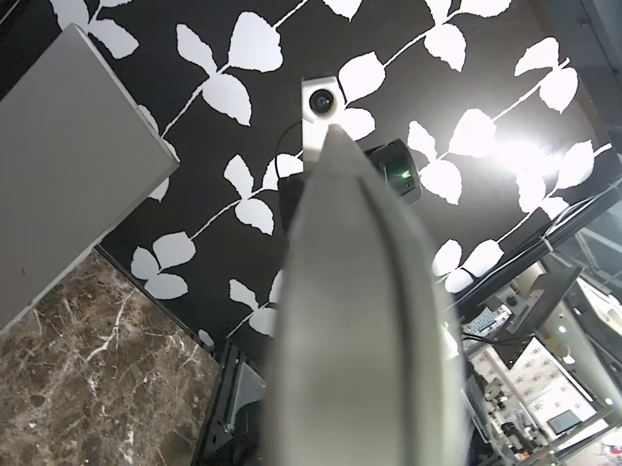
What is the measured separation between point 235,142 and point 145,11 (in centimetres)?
26.0

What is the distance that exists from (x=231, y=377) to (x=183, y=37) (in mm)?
644

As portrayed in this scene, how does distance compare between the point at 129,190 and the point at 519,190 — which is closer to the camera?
the point at 129,190

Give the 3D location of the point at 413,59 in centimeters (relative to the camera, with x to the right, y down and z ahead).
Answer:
(19.5, -31.1, 70.1)

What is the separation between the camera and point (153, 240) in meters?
0.82

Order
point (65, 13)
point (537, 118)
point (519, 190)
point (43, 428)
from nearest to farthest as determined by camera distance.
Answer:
point (43, 428)
point (65, 13)
point (537, 118)
point (519, 190)

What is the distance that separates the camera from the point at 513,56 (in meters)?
0.71

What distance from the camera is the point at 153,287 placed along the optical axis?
0.85 m

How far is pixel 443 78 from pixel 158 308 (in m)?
0.71

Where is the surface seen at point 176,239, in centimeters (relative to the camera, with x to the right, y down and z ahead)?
(-28.9, 1.1, 81.9)

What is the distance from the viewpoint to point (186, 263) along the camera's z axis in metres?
0.84

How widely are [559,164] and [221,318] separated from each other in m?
0.82

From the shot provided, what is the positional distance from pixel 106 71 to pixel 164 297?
2.035 feet

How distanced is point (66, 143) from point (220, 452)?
1.622 feet

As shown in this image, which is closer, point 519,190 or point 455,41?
point 455,41

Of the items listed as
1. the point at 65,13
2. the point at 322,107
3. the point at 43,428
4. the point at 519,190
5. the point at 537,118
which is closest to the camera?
the point at 322,107

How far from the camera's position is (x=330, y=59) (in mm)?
699

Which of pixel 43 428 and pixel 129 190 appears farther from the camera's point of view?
pixel 43 428

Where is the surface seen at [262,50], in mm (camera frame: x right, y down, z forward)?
(-90, -319, 694)

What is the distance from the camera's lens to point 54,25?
67.6 centimetres

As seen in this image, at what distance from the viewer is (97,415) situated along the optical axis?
53.3 cm

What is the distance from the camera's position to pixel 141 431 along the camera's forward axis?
0.57 metres

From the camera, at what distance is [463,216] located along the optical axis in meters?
0.81
